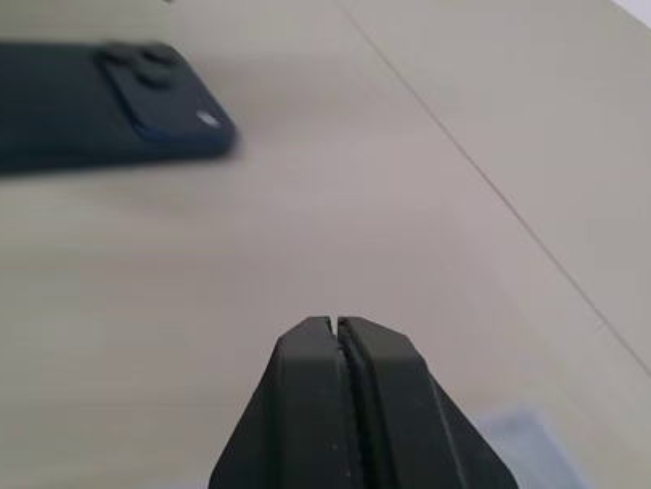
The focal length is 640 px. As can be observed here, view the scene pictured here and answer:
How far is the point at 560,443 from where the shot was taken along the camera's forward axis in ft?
0.684

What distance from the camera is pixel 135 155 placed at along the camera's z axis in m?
0.232

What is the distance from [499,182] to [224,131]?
0.471 ft

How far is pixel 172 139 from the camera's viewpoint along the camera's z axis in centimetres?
23.9

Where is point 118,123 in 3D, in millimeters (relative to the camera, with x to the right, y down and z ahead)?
(-77, -45, 235)

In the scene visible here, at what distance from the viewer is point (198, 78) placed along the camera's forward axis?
271 millimetres

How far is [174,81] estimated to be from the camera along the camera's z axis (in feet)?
0.859

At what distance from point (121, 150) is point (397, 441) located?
0.626 ft

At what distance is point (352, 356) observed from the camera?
78 mm

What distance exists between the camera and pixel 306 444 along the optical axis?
0.063 meters

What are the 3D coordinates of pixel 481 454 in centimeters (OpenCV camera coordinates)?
(1.7, 2.2, 6.7)

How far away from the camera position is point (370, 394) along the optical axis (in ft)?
0.232

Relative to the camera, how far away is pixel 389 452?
6.3cm

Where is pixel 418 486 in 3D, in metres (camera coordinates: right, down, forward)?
(0.009, 0.023, 0.060)
